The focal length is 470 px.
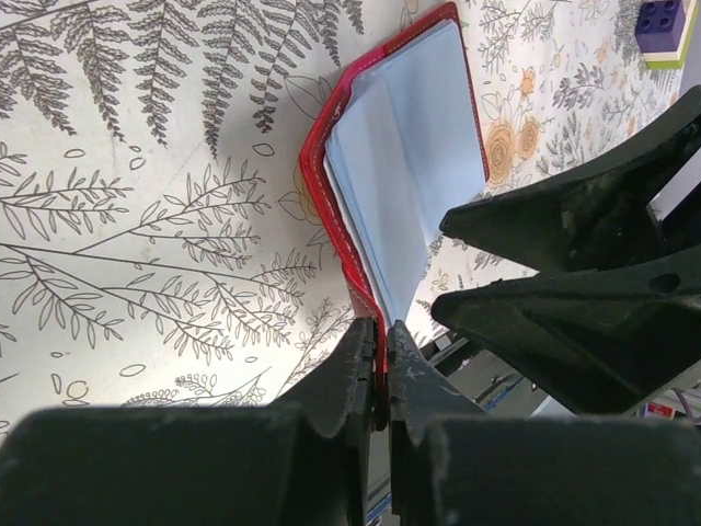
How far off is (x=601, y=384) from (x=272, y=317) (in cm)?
13.2

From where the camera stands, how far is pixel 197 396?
18.2 centimetres

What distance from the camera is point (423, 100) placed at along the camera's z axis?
22.6 cm

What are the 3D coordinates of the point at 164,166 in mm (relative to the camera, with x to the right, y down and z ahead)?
(-59, -31, 155)

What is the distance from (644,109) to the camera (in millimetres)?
509

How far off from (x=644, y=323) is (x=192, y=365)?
0.529 ft

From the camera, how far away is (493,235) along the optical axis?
0.716ft

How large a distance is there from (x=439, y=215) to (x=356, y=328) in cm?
13.6

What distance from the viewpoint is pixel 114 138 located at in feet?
0.47

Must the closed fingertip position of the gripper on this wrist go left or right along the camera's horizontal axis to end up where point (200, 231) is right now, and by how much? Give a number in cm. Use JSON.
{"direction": "left", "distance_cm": 6.1}

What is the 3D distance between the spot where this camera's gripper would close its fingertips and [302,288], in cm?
6.6

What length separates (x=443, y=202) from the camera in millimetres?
252

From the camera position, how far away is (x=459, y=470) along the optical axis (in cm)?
3.1

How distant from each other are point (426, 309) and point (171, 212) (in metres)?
0.17

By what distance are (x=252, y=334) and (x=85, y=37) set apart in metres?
0.11

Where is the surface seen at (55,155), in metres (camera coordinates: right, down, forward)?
(-0.080, -0.029, 0.133)

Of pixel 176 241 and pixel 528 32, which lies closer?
pixel 176 241

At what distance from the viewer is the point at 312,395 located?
8.5 centimetres

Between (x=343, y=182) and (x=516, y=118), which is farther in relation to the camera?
(x=516, y=118)

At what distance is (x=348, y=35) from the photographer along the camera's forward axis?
0.635 feet

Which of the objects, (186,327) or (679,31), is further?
(679,31)

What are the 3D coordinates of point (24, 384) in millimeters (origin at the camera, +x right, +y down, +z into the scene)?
(-93, 35, 141)

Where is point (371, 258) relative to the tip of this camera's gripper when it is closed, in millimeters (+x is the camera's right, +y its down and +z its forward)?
(0, -22, 42)

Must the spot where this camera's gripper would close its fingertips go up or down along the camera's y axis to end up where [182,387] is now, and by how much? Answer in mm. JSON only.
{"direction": "down", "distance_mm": 25}

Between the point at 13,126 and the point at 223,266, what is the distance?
0.07 m

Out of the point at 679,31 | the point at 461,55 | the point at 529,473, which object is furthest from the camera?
the point at 679,31

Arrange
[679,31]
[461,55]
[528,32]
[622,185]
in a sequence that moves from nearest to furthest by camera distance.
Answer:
[622,185]
[461,55]
[528,32]
[679,31]
